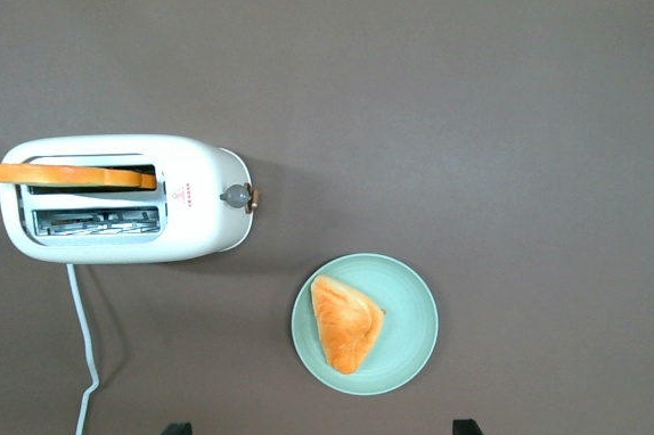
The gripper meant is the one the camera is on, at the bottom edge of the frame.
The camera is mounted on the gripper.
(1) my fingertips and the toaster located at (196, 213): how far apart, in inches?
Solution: 13
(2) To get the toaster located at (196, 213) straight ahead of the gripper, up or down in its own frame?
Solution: up
